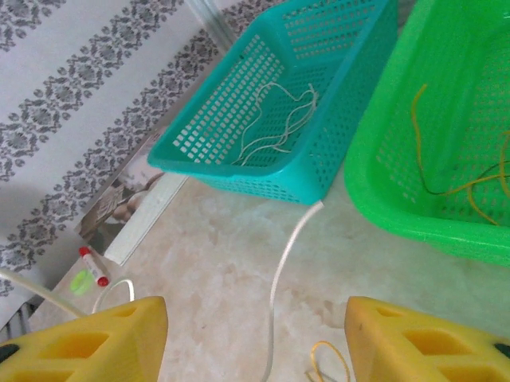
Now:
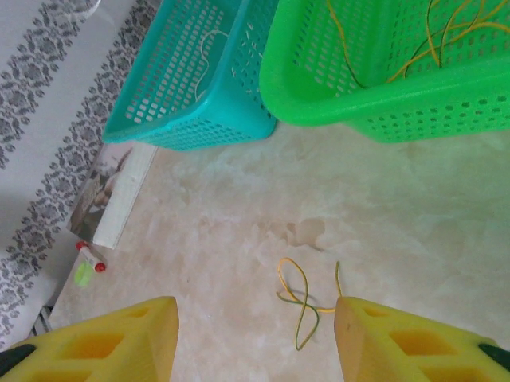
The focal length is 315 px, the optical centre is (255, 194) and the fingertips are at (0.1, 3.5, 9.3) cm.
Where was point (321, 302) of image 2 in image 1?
out of view
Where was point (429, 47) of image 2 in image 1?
[498, 173]
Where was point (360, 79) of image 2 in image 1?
[427, 183]
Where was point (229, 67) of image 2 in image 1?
[309, 146]
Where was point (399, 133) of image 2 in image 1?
[459, 251]
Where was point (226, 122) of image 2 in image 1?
[285, 187]
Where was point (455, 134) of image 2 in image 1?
out of view
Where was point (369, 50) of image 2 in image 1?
[437, 153]
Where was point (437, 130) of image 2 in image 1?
[496, 259]
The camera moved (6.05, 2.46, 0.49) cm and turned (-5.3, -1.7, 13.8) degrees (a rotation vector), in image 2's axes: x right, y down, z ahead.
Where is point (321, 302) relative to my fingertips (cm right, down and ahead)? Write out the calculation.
In image 1: out of view, so can't triangulate
Depth by eye ≈ 23.1 cm
Right of the camera = (x - centre x) * depth / focal length = (321 - 255) * 23.1 / 315 = 4.8 cm
Down from the camera = (y - centre y) * depth / focal length = (302 - 194) * 23.1 / 315 = 7.9 cm
Offset = (right, down, depth) - fingertips = (4.8, 7.9, 23.1) - (0.1, 3.5, 9.3) = (4.7, 4.4, 13.8) cm
If I closed now, would that point be between the fingertips? no
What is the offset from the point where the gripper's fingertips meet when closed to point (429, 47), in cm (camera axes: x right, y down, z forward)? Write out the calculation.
In image 1: (498, 173)
Lens distortion: small
Corrected for the turn = (498, 173) rotated by (5.3, 1.7, -13.8) degrees = (502, 82)
Disparity in x = 502 - 429 = 73 px
Pixels from centre = 502 - 255 = 247 px
Depth = (focal length * move right - pixels from centre * move ahead) / disparity = (315 * 6.05 - 247 * 0.49) / 73 = (1905.75 - 121.03) / 73 = 1784.72 / 73 = 24.4 cm
Right of the camera ≈ 13.6 cm
Down from the camera ≈ -11.6 cm
Offset = (right, down, depth) - fingertips = (13.6, -11.6, 24.4) - (0.1, 3.5, 9.3) = (13.5, -15.1, 15.1) cm
If I closed now, would that point be between the fingertips? no
